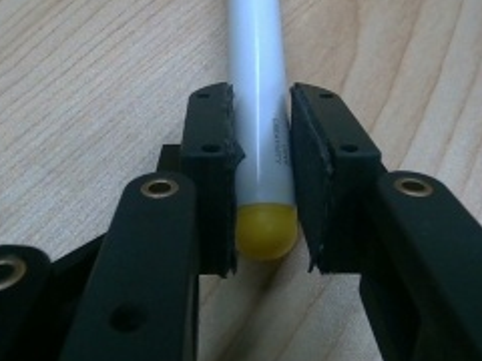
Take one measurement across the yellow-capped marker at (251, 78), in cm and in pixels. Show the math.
True span ≈ 1.3 cm
Edge pixels: (229, 80), (285, 77)
Apparent span = √((285 − 229)² + (80 − 77)²) = 56 px
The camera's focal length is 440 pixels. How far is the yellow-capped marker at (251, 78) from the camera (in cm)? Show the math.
Distance = focal length × true span / apparent span = 440 × 1.3 / 56 = 10.2 cm
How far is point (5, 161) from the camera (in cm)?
11.0
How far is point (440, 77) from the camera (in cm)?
12.4
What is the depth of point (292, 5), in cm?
13.5
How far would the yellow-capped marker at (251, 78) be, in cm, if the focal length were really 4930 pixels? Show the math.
Distance = focal length × true span / apparent span = 4930 × 1.3 / 56 = 114.4 cm
